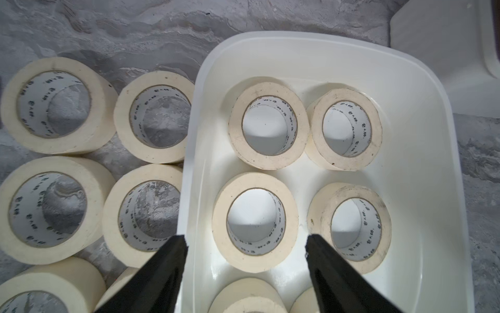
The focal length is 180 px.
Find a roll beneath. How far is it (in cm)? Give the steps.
Pixel: (51, 74)
Endpoints: (55, 153), (61, 57)
Size in pixels = √((61 − 55)² + (153 − 57)²) = 96 px
Real size ≈ 11.4 cm
Distance = focal length × real size / size in pixels = 180 × 11.4 / 96 = 21.4 cm
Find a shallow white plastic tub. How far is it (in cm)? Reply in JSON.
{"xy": [422, 276], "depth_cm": 23.7}
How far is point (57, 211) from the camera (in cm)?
23.5
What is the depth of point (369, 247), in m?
0.253
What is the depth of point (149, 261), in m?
0.074
